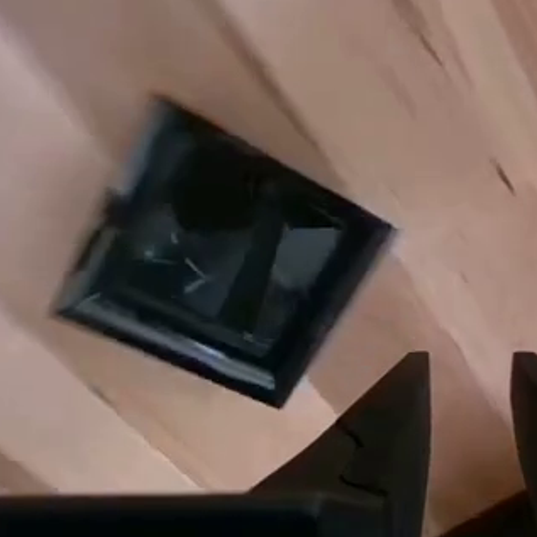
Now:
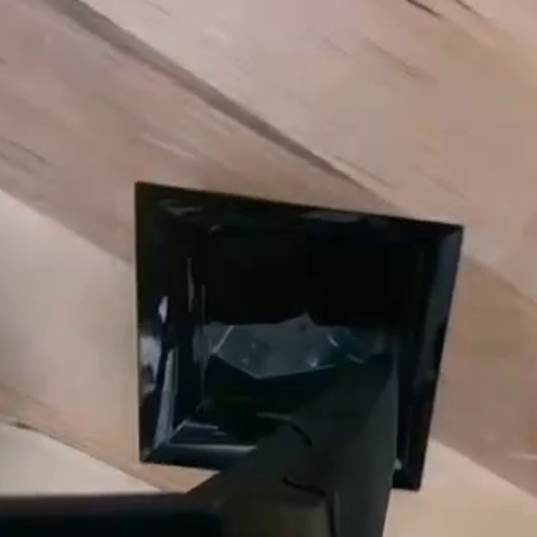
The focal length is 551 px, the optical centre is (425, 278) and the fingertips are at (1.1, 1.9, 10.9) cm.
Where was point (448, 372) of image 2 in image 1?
[339, 331]
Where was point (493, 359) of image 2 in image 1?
[373, 331]
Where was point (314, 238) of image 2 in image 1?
[281, 190]
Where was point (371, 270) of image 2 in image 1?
[315, 234]
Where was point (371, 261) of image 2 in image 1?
[317, 227]
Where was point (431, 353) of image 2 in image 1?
[333, 310]
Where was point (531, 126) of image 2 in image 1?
[469, 171]
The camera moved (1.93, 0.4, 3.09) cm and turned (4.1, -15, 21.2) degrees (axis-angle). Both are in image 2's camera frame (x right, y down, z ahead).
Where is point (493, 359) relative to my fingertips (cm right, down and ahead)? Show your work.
Match in image 1: (373, 331)
Lens distortion: small
With the camera's turn undone = (373, 331) rotated by (-4.1, 15, -21.2) degrees = (546, 360)
Shift in x = 546 - 493 = 53 px
Pixels from centre = 546 - 425 = 121 px
Depth = (focal length * move right - pixels from centre * move ahead) / shift = (551 * 1.93 - 121 * 3.09) / 53 = (1063.43 - 373.89) / 53 = 689.54 / 53 = 13.0 cm
Right of the camera = (x - centre x) * depth / focal length = (493 - 425) * 13.0 / 551 = 1.6 cm
Down from the camera = (y - centre y) * depth / focal length = (359 - 278) * 13.0 / 551 = 1.9 cm
From the fingertips = (right, down, depth) - fingertips = (1.6, 1.9, 13.0) - (1.1, 1.9, 10.9) = (0.5, 0.0, 2.1) cm
Between the fingers? no
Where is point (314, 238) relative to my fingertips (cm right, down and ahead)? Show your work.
Match in image 1: (281, 190)
Lens distortion: small
With the camera's turn undone = (281, 190) rotated by (-4.1, 15, -21.2) degrees = (412, 261)
Shift in x = 412 - 314 = 98 px
Pixels from centre = 412 - 425 = -13 px
Depth = (focal length * move right - pixels from centre * move ahead) / shift = (551 * 1.93 - (-13) * 3.09) / 98 = (1063.43 - (-40.17)) / 98 = 1103.6 / 98 = 11.3 cm
Right of the camera = (x - centre x) * depth / focal length = (314 - 425) * 11.3 / 551 = -2.3 cm
Down from the camera = (y - centre y) * depth / focal length = (238 - 278) * 11.3 / 551 = -0.8 cm
From the fingertips = (right, down, depth) - fingertips = (-2.3, -0.8, 11.3) - (1.1, 1.9, 10.9) = (-3.4, -2.7, 0.4) cm
Between the fingers? no
